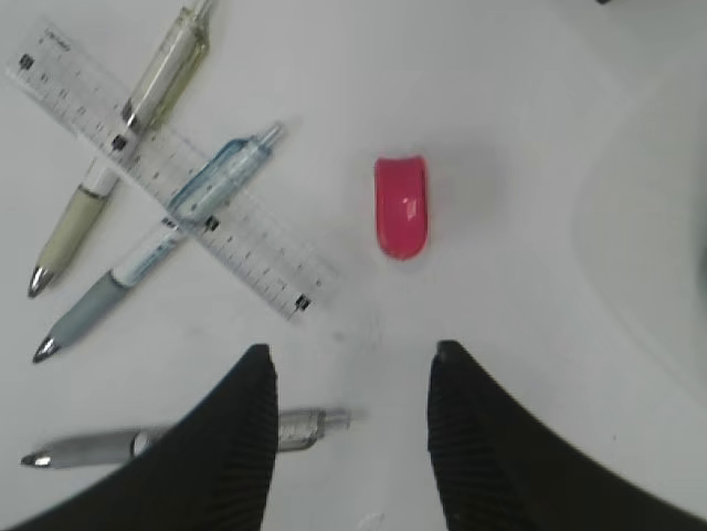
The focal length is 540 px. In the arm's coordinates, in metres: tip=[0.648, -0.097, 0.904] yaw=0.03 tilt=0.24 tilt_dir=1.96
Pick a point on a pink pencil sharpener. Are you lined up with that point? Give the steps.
Pink pencil sharpener: pixel (401, 207)
Going straight down, the gripper lands at: (368, 251)
Offset right in the image ≈ 0.013 m
Offset up in the image ≈ 0.024 m
Image right, in the arm's axes = (cos(yaw), sin(yaw)) = (cos(0.03), sin(0.03)) = (1.000, 0.030)
Image up, in the arm's axes = (-sin(yaw), cos(yaw)) = (-0.030, 1.000)
Move = offset right × image right + offset up × image up = 0.013 × (1.000, 0.030) + 0.024 × (-0.030, 1.000) = (0.012, 0.024) m
New position = tip + move = (0.648, -0.097) + (0.012, 0.024) = (0.660, -0.073) m
Distance to move = √(0.012² + 0.024²) = 0.027 m
Lined up (within 0.02 m)? 0.027 ≥ 0.02, so no
